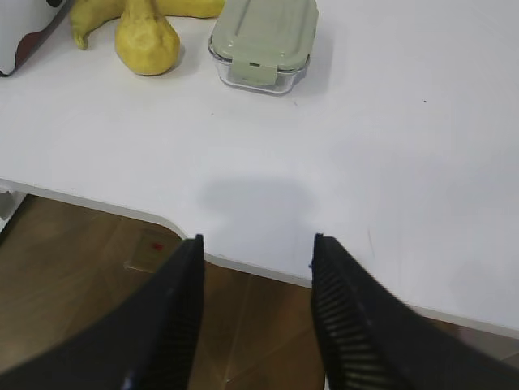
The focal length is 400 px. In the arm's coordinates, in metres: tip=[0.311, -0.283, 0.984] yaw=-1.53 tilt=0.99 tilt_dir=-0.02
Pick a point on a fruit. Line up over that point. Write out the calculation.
Fruit: at (147, 40)
Going straight down, the gripper lands at: (227, 360)
Offset right in the image ≈ -0.091 m
Offset up in the image ≈ 0.292 m
Image right, in the arm's axes = (cos(yaw), sin(yaw)) = (cos(-1.53), sin(-1.53)) = (0.041, -0.999)
Image up, in the arm's axes = (-sin(yaw), cos(yaw)) = (0.999, 0.041)
Move = offset right × image right + offset up × image up = -0.091 × (0.041, -0.999) + 0.292 × (0.999, 0.041) = (0.288, 0.103) m
New position = tip + move = (0.311, -0.283) + (0.288, 0.103) = (0.599, -0.180) m
Length of the move = √(0.288² + 0.103²) = 0.306 m
Lined up to begin with (within 0.02 m)? 0.306 ≥ 0.02, so no
